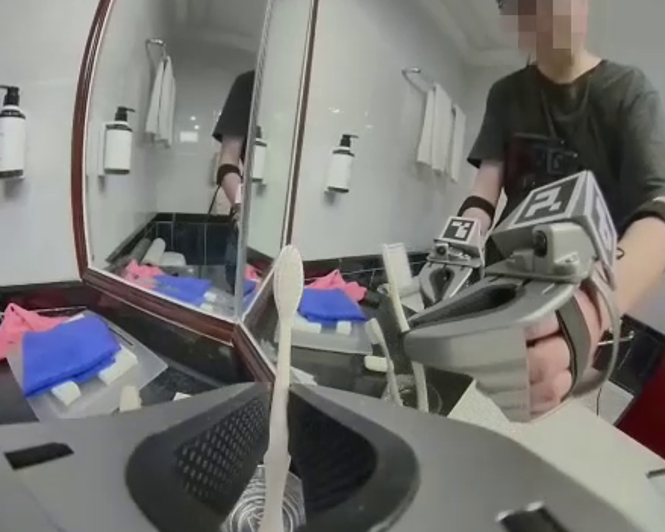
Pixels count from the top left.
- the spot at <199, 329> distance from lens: 28.4 cm.
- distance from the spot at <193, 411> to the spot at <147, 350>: 34.5 cm.
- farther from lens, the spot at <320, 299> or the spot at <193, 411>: The spot at <320, 299>.
